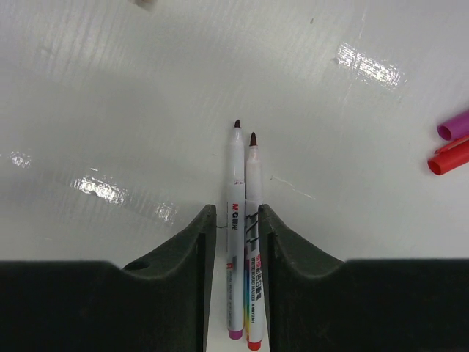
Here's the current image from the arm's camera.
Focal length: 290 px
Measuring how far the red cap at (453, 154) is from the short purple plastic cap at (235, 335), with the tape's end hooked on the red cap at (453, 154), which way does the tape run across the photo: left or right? Left.
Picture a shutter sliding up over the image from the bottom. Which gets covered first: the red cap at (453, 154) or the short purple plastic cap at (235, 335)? The short purple plastic cap.
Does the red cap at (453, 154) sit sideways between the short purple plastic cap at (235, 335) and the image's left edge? No.
